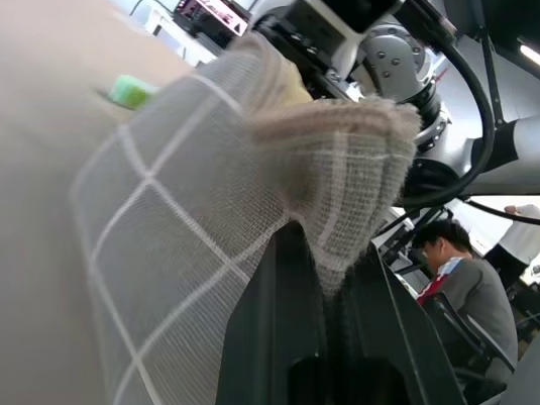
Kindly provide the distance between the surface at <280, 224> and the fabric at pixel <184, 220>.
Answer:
1.4 inches
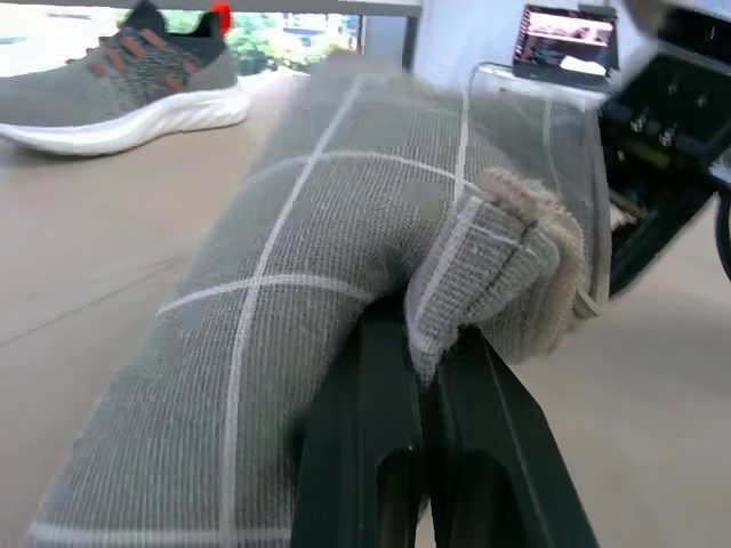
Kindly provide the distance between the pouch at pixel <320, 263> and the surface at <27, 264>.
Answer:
9.2 inches
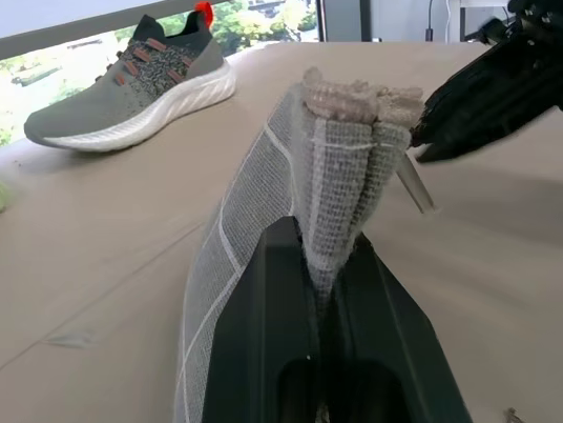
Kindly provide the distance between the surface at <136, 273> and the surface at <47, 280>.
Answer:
2.3 inches
